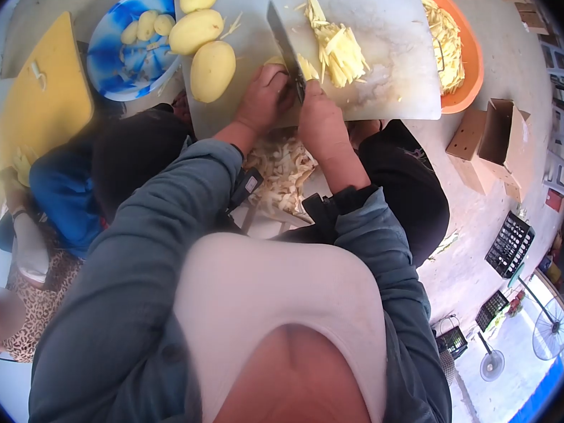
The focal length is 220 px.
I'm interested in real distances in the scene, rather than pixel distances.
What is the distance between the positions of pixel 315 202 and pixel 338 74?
24.5 cm

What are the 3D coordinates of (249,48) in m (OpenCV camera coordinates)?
(-0.056, -0.293, 0.311)

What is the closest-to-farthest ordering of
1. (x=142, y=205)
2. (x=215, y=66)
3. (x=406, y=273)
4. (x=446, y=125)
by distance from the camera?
(x=142, y=205) < (x=406, y=273) < (x=215, y=66) < (x=446, y=125)

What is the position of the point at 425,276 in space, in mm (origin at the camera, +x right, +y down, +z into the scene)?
(873, 396, 1075)

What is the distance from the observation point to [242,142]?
31.5 centimetres

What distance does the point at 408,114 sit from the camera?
387mm

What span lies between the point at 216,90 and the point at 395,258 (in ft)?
1.202

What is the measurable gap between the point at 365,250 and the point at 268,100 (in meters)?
0.261

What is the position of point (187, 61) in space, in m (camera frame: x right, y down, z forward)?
(-0.168, -0.273, 0.300)

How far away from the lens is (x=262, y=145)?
1.929 feet

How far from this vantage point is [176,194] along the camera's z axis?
204 millimetres

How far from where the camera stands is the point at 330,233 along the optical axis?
1.033ft

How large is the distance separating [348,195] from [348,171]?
31 mm

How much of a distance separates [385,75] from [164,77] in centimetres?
53.2

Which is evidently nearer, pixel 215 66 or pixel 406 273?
pixel 406 273

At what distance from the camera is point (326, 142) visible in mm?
273

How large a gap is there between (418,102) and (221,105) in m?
0.420

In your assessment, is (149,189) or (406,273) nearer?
(149,189)

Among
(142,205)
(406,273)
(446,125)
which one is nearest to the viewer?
(142,205)

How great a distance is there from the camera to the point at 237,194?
0.310 m

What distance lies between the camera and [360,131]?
0.618 meters

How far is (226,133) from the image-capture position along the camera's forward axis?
0.313 metres

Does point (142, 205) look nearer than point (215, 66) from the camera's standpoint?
Yes
